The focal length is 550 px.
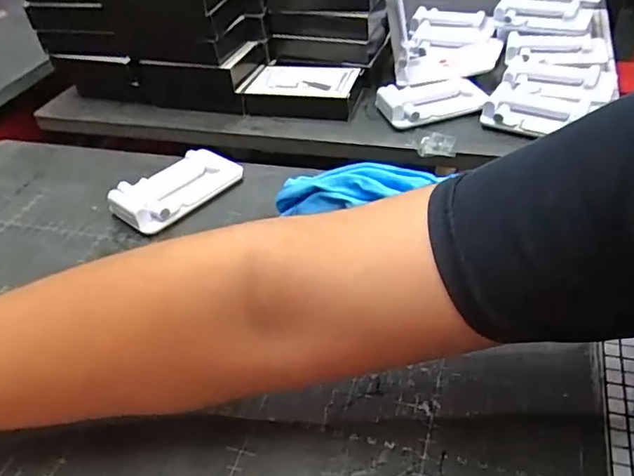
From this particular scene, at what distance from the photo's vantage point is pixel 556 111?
511 mm

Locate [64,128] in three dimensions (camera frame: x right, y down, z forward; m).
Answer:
(-0.298, -0.130, 0.664)

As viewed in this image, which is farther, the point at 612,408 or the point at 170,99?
the point at 170,99

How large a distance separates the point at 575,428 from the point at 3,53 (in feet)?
2.898

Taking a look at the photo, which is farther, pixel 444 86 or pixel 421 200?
pixel 444 86

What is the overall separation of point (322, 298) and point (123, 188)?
306mm

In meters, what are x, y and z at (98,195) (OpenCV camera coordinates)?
(-0.201, -0.039, 0.517)

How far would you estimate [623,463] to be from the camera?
0.905 feet

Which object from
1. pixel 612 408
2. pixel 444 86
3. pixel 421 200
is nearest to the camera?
pixel 421 200

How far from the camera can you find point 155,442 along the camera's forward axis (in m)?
0.321

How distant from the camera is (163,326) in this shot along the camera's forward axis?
0.260 metres

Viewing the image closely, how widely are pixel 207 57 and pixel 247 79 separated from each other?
0.161 feet

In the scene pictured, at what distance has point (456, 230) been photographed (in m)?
0.236

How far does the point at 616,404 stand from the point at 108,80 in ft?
1.972

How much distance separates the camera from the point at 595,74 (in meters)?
0.549

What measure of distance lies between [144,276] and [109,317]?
2.5cm

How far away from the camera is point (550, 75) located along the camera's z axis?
56.6 cm

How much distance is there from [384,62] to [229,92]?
200mm

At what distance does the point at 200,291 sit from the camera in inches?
10.12

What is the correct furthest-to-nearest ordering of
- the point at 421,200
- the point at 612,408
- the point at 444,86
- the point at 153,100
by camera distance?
the point at 153,100 > the point at 444,86 > the point at 612,408 > the point at 421,200

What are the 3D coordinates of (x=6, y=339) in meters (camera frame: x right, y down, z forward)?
(-0.147, 0.048, 0.269)

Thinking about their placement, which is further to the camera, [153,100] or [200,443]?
[153,100]

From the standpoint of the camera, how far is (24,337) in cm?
26.7
